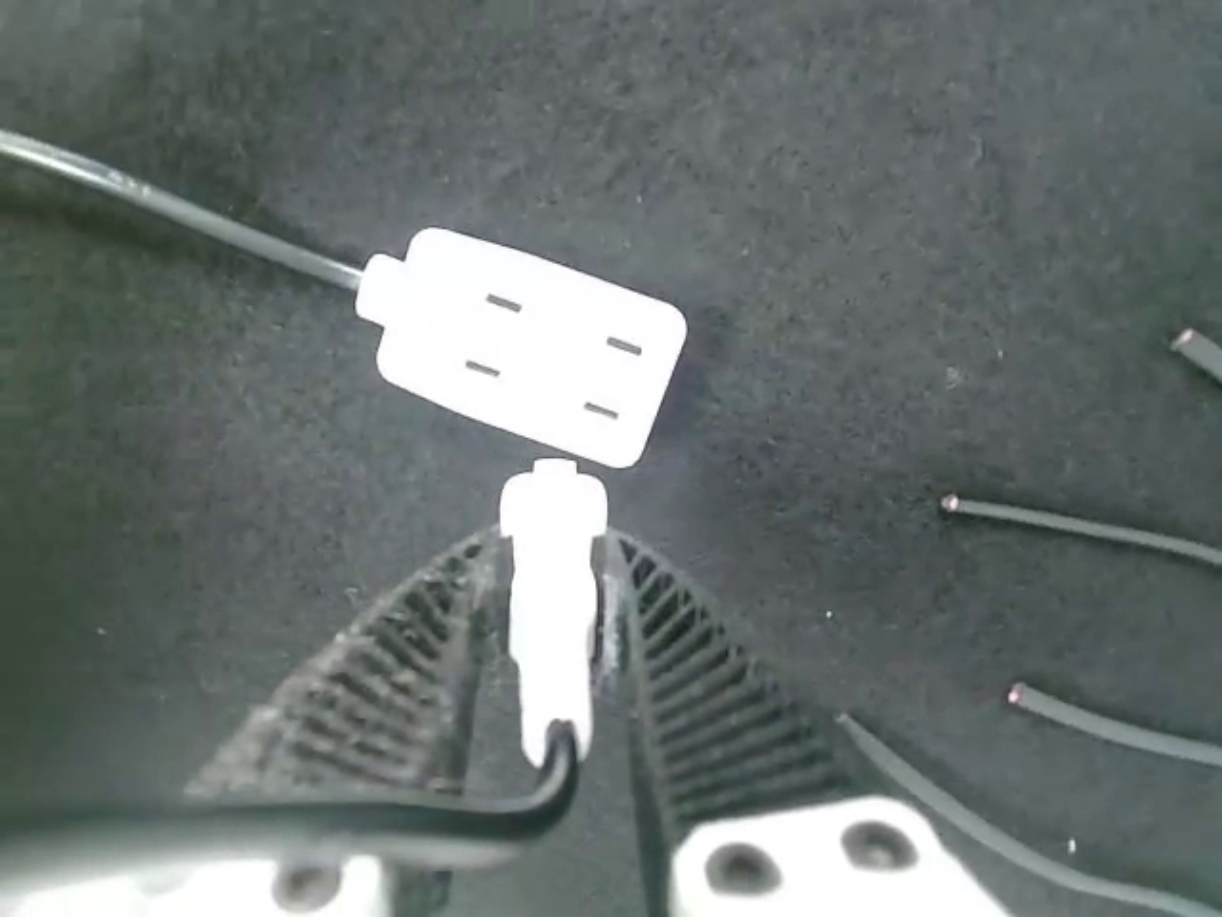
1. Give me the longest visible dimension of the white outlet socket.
5.7 centimeters
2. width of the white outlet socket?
3.1 centimeters
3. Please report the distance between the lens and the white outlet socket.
15.1 centimeters
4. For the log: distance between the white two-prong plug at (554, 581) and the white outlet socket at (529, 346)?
4.5 centimeters
